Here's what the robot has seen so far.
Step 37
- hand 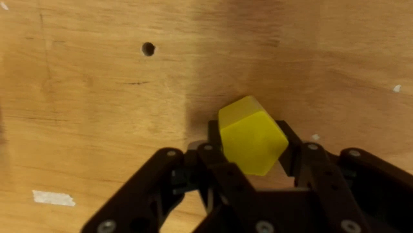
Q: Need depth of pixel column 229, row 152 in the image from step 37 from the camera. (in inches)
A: 5.5
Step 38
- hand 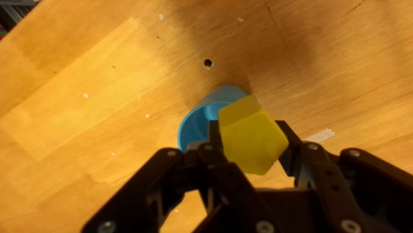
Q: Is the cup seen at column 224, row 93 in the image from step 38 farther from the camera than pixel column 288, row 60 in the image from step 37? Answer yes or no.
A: Yes.
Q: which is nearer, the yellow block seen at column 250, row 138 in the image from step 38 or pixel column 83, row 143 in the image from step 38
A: yellow block seen at column 250, row 138 in the image from step 38
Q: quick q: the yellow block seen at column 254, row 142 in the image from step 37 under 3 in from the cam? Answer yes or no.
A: No.
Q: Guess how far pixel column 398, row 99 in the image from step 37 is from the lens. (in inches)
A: 6.2
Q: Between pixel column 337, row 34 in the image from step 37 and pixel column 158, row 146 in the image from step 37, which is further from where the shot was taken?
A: pixel column 158, row 146 in the image from step 37
